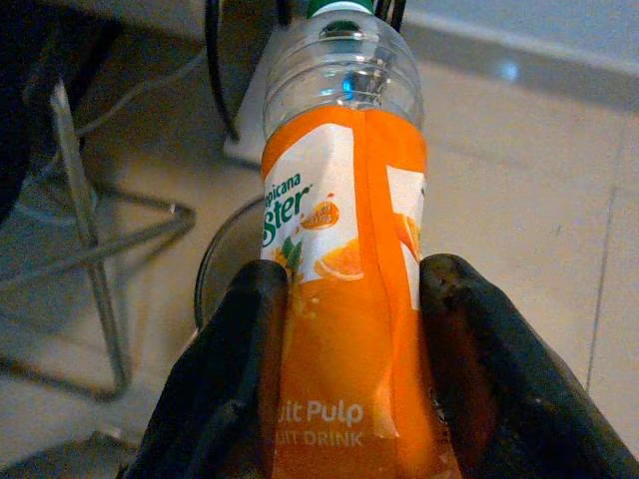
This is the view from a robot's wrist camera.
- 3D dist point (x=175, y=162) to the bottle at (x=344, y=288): 795mm.
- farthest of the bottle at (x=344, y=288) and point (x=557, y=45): Point (x=557, y=45).
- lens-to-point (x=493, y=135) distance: 761mm.
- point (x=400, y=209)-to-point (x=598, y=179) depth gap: 632mm.
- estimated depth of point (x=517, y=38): 706mm.
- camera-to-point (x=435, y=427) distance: 78mm.
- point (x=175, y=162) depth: 806mm.
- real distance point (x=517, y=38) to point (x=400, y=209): 769mm.
